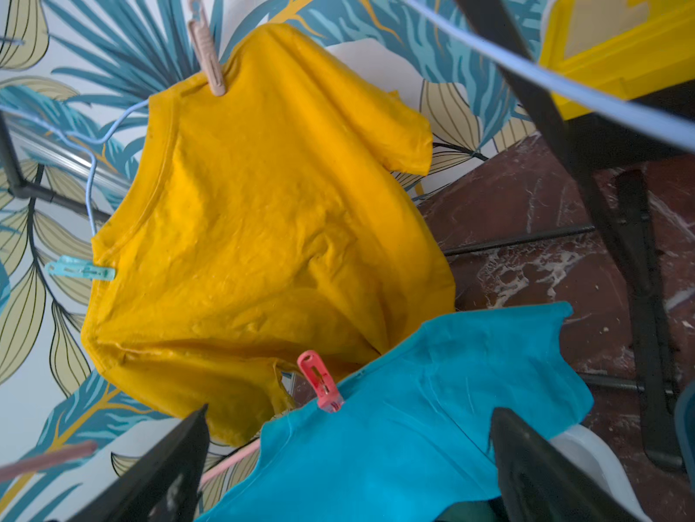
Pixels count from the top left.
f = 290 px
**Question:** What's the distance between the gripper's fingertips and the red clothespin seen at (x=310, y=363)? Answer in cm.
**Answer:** It measures 10.5 centimetres.

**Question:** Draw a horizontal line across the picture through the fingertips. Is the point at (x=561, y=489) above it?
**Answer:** No.

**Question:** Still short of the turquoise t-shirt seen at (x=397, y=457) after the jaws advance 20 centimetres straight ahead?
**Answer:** No.

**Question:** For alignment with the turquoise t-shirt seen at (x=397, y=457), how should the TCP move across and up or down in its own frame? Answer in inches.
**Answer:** Shift 1.4 inches right and 5.5 inches down.

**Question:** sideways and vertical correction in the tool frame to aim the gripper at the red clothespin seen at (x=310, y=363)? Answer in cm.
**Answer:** It's 2.6 centimetres left and 5.9 centimetres down in the gripper's frame.

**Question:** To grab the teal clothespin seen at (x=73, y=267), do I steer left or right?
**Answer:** The teal clothespin seen at (x=73, y=267)? left.

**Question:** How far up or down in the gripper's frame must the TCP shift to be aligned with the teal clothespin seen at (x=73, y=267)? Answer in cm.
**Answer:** Move 5.7 centimetres down.

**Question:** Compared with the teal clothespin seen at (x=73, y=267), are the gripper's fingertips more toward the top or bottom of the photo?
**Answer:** The gripper's fingertips are closer to the bottom edge than the teal clothespin seen at (x=73, y=267).

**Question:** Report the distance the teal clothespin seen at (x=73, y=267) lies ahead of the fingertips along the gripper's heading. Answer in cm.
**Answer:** Estimated 20.3 centimetres.

